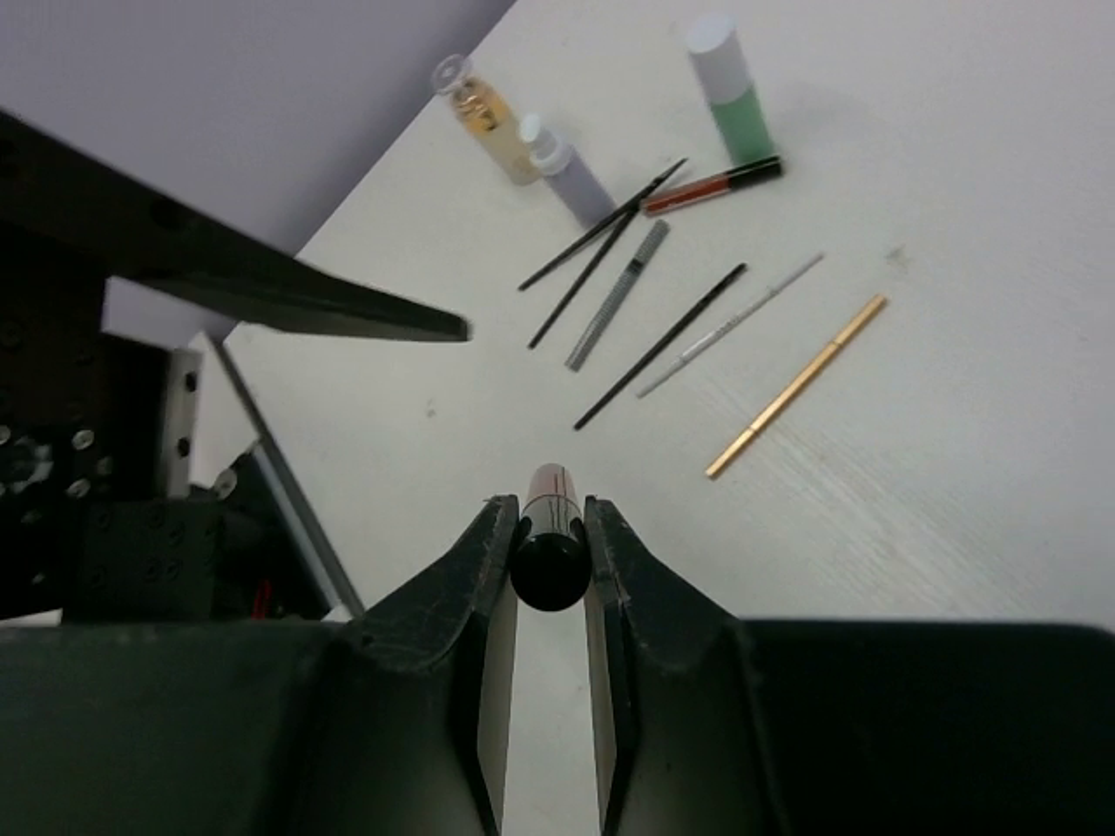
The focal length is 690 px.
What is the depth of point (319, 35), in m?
0.626
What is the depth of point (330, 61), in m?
0.646
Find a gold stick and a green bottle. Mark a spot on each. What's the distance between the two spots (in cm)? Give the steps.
Gold stick: at (877, 303), depth ≈ 41.5 cm
Green bottle: at (715, 47), depth ≈ 39.4 cm
Gap across the image ≈ 17.8 cm
Depth gap = 41.5 - 39.4 = 2.1 cm
Total distance = √(gap across the image² + depth gap²) = √(17.8² + 2.1²) = 17.9 cm
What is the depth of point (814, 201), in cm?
46.1
